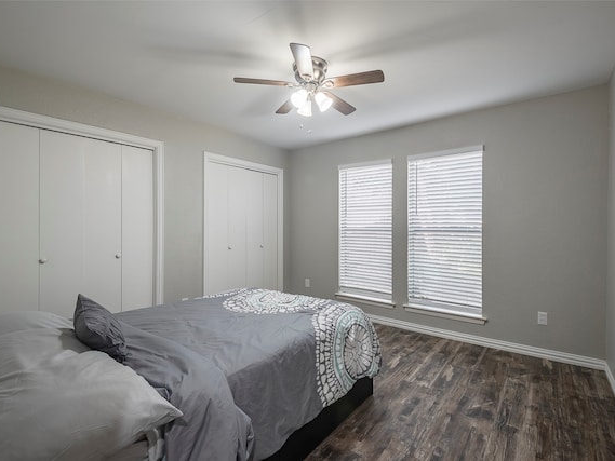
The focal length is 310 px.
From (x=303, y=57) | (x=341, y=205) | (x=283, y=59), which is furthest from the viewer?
(x=341, y=205)

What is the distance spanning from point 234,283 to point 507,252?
3.34 m

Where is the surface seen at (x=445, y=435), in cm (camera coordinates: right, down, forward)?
(87, 128, 191)

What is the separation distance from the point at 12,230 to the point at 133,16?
78.8 inches

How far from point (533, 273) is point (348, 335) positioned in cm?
219

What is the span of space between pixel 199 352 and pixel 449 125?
3.44 m

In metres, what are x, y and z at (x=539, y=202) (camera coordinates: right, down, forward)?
(2.29, -0.28, 2.99)

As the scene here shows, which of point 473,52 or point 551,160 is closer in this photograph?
point 473,52

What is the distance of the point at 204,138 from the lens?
3.90 metres

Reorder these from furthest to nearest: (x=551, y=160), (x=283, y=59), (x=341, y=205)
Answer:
(x=341, y=205) → (x=551, y=160) → (x=283, y=59)

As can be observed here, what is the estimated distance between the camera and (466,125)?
11.2 ft

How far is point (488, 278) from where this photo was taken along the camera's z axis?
3.29 metres

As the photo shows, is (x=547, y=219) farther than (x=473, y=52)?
Yes

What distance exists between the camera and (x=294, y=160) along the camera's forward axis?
5.06 meters

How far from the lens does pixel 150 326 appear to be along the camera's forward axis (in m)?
1.97

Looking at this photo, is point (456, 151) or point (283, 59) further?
point (456, 151)

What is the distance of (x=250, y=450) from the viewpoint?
1.35 meters

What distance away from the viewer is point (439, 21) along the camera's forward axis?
191cm

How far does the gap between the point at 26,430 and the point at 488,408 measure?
2.54m

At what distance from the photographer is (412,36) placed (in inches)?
80.9

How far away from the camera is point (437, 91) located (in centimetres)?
284

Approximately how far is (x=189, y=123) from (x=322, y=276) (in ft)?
9.12

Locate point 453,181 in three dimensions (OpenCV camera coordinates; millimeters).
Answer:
(1684, -561, 3523)
